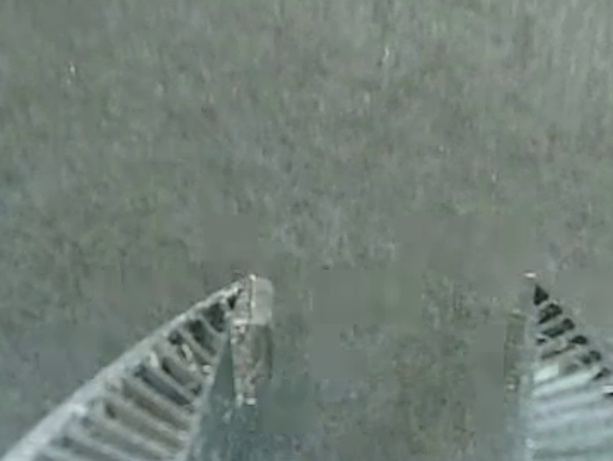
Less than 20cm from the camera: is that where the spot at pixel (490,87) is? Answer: Yes.
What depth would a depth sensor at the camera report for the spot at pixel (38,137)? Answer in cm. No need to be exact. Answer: ~14cm.
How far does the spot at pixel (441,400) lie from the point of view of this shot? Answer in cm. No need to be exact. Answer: ~14cm.
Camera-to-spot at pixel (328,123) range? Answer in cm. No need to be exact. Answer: ~14cm.
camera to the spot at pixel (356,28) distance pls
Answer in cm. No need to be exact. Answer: ~15cm.
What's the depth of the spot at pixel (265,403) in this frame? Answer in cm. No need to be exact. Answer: ~14cm.
